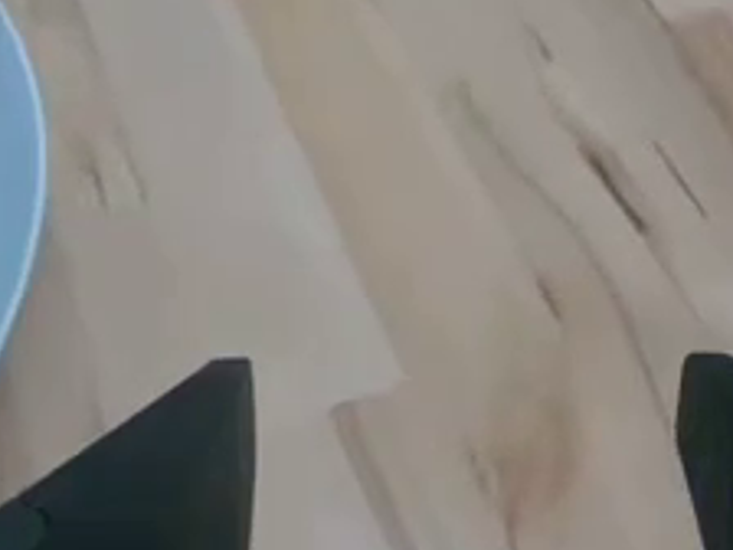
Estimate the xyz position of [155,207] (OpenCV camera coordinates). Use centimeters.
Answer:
(-5.5, -1.8, 27.6)

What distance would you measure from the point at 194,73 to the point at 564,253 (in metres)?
0.116

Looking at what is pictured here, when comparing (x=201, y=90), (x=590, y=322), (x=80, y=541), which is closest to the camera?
(x=80, y=541)

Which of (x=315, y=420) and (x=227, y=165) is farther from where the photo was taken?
(x=227, y=165)

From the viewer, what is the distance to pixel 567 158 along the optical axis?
0.302m

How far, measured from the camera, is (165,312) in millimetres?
261

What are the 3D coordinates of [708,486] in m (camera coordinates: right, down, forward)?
(0.032, 0.020, 0.100)

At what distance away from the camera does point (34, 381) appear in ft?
0.808

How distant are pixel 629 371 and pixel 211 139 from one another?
0.414 ft

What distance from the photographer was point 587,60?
32.5cm

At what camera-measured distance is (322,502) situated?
0.240 m

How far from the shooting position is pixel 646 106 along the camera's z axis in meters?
0.317

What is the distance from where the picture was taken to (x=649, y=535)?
0.245 metres

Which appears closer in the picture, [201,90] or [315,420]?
[315,420]

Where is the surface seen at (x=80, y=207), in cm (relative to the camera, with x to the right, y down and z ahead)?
(-7.4, -1.7, 27.3)

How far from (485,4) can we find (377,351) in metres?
0.131

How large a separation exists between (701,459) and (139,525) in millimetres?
56

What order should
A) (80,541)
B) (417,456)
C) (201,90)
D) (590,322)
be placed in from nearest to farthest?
(80,541) → (417,456) → (590,322) → (201,90)

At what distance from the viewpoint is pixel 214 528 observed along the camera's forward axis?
0.286 ft

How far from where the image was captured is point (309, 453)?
24.5 cm

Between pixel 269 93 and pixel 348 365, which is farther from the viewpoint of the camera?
pixel 269 93

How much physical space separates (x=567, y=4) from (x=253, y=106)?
0.111 meters
